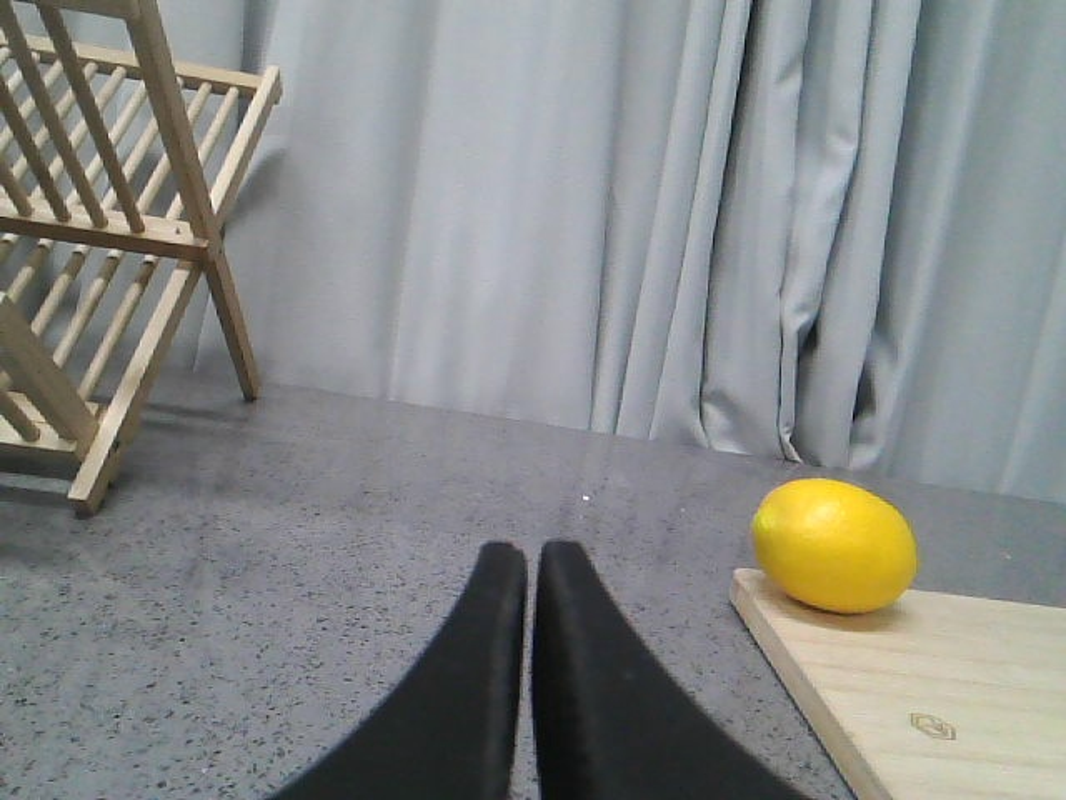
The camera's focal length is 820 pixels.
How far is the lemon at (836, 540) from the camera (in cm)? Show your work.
Physical size: about 6.3 cm
Endpoints: (807, 606), (860, 489)
Apparent size = sqrt((860 - 807)^2 + (606 - 489)^2) = 128 px
Depth = focal length * physical size / apparent size = 820 * 6.3 / 128 = 40.4 cm
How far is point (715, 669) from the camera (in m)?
0.38
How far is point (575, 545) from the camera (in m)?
0.11
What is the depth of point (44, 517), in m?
0.42
